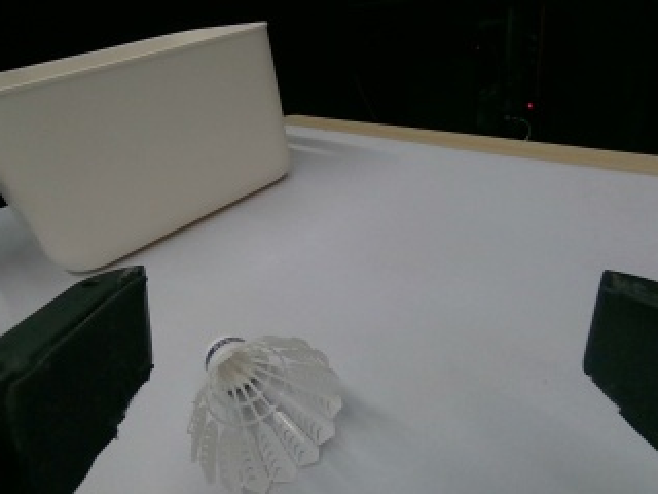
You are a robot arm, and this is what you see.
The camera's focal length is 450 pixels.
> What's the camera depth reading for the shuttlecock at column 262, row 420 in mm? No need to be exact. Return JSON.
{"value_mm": 214}
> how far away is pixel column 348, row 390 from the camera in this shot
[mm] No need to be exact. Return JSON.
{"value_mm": 227}
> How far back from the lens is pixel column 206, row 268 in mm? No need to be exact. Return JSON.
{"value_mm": 350}
